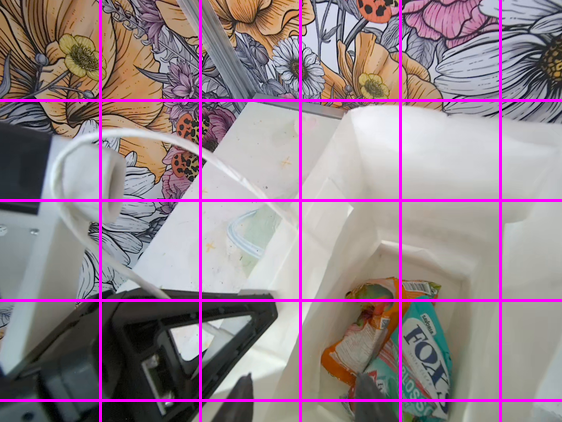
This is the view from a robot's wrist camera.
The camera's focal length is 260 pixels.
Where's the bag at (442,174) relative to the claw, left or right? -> right
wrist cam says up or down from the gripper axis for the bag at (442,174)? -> up
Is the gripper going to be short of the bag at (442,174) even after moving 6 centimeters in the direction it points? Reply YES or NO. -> YES
